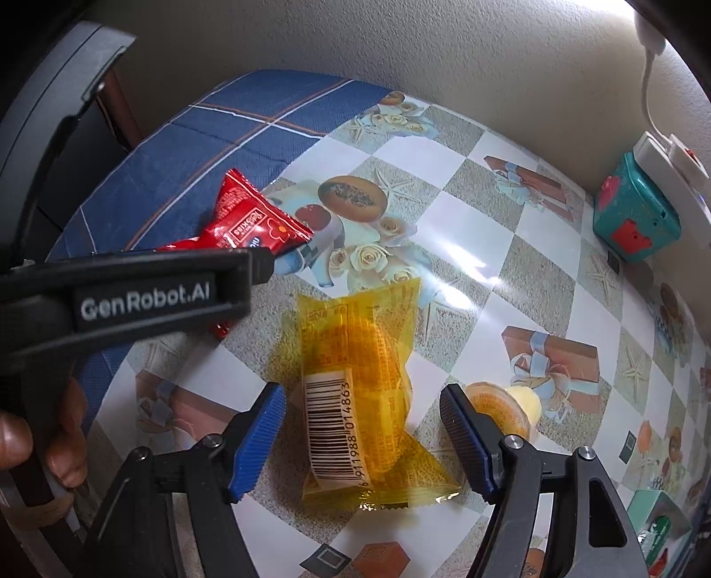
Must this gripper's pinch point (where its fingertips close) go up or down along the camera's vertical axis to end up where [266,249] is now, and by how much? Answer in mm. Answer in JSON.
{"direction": "up", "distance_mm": 68}

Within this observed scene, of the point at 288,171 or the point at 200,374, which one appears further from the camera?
the point at 288,171

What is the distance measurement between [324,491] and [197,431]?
83 millimetres

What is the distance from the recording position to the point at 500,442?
6.3cm

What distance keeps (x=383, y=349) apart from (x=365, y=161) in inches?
6.52

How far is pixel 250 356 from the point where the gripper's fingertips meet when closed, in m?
0.066

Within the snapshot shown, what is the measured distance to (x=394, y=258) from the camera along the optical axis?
167 millimetres

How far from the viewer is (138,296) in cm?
4.7

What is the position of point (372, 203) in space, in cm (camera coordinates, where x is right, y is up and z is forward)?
(0.8, 7.7, 18.1)

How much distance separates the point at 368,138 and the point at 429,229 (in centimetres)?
11.1

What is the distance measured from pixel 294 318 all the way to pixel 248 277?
81 mm

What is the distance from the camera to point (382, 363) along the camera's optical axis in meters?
0.103

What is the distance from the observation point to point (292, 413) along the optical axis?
0.135 meters

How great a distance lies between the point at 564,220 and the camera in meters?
0.188

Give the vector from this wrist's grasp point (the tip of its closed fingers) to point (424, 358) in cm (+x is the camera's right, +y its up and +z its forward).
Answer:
(3.4, 1.2, 1.7)

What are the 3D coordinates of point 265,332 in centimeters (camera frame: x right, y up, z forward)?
(-5.4, -1.1, 14.9)

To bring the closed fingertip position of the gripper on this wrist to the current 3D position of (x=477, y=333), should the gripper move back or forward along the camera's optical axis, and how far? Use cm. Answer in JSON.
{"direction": "forward", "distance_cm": 2.2}

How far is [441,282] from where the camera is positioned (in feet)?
0.531

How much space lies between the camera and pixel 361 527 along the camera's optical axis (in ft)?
0.372

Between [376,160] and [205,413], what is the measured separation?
0.719ft

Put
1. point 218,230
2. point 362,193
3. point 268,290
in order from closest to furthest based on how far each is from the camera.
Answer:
point 218,230
point 268,290
point 362,193

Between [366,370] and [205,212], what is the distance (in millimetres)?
178

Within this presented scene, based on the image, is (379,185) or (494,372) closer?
(494,372)

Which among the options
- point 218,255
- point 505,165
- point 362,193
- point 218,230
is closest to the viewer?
point 218,255

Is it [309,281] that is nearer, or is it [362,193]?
[309,281]

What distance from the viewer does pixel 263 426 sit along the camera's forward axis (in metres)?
0.082

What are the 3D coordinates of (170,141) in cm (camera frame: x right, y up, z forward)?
(-23.3, 21.1, 22.5)
